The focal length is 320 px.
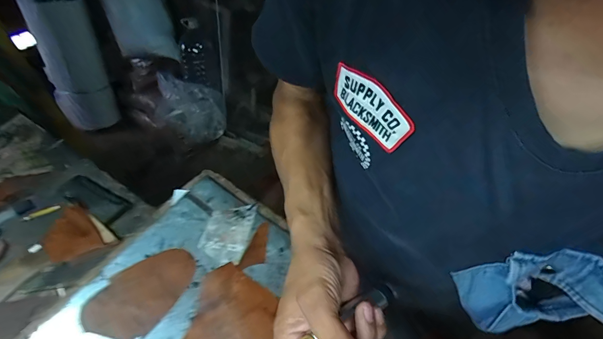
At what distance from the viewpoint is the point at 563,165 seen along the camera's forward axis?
0.568ft

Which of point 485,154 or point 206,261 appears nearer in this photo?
point 485,154

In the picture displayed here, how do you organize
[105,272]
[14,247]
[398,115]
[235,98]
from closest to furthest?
[398,115], [105,272], [14,247], [235,98]

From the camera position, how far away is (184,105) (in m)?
1.67

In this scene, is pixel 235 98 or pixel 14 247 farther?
pixel 235 98

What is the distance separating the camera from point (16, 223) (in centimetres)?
56.2

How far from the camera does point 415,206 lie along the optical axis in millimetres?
280

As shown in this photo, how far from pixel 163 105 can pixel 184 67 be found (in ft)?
0.74

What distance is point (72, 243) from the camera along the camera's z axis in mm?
527

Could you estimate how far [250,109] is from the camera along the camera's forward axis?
1.84 meters

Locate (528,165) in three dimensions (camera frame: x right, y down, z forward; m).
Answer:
(0.131, -0.002, 0.185)

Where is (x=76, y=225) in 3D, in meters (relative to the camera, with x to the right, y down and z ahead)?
(-0.392, 0.097, 0.545)

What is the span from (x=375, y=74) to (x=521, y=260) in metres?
0.17

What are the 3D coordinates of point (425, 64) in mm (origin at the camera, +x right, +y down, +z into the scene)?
(80, -68, 206)

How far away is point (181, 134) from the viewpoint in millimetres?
1694

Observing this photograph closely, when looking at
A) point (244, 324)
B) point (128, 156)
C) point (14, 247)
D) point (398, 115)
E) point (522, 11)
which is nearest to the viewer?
point (522, 11)

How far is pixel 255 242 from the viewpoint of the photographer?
50.8cm

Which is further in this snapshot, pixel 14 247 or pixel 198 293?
pixel 14 247

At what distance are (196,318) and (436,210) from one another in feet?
1.18

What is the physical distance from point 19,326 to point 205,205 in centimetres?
31.7

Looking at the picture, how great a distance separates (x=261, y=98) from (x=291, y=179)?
5.312ft

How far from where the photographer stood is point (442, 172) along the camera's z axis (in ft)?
0.79

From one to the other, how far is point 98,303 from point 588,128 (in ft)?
1.86
